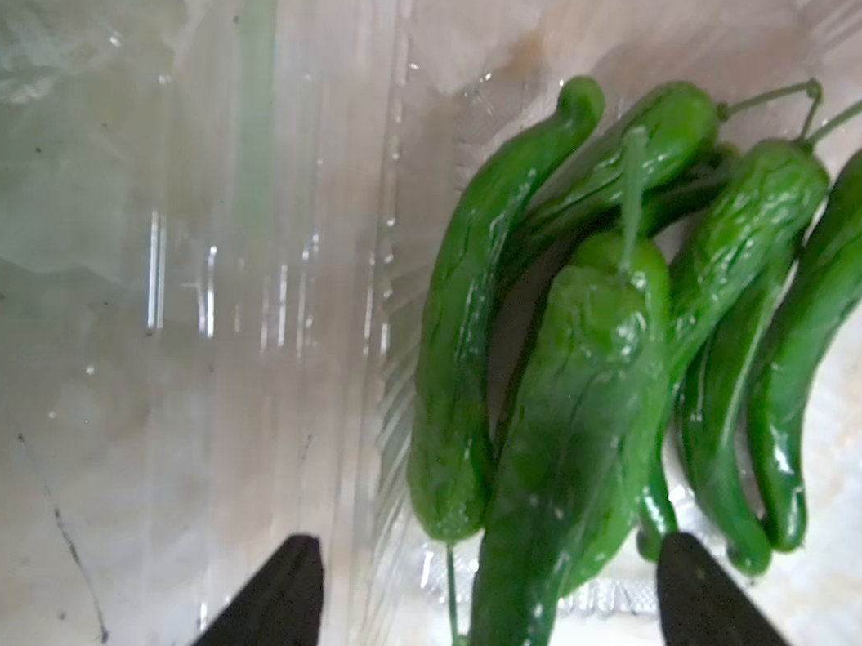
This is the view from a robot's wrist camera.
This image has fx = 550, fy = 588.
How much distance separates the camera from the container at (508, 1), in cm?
14.4 centimetres
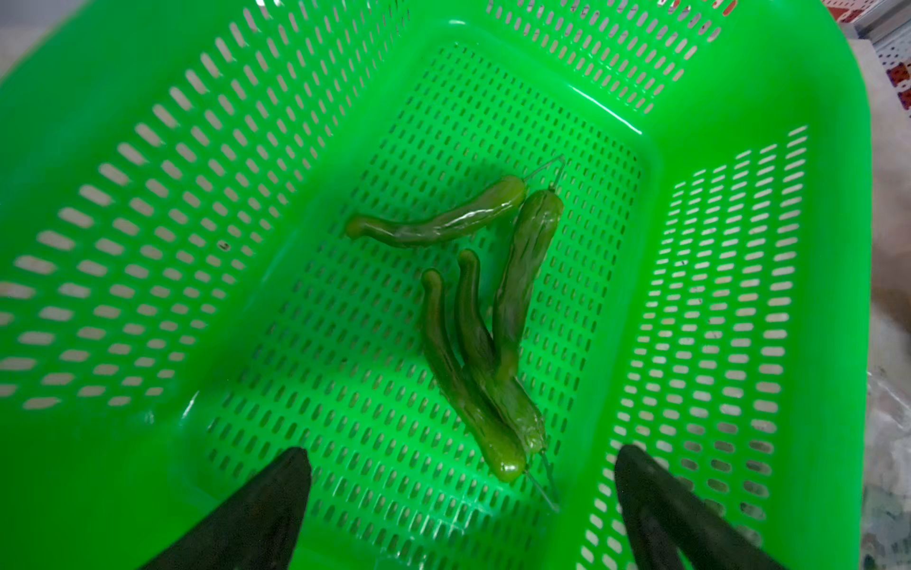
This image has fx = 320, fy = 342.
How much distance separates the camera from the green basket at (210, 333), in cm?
14.5 centimetres
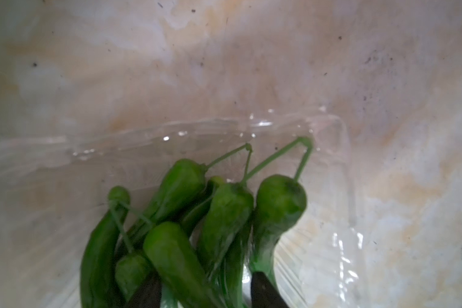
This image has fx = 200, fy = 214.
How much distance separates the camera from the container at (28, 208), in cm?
11.3 centimetres
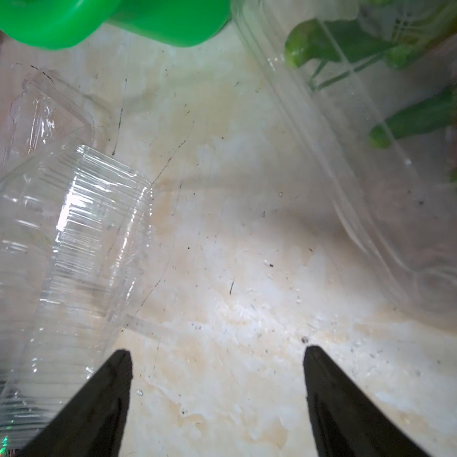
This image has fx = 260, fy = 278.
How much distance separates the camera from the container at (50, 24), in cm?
9.2 centimetres
